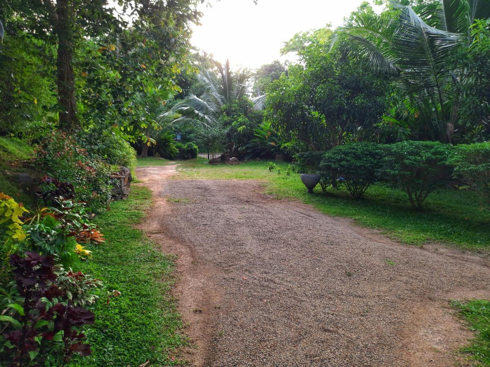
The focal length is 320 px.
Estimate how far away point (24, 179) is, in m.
5.023
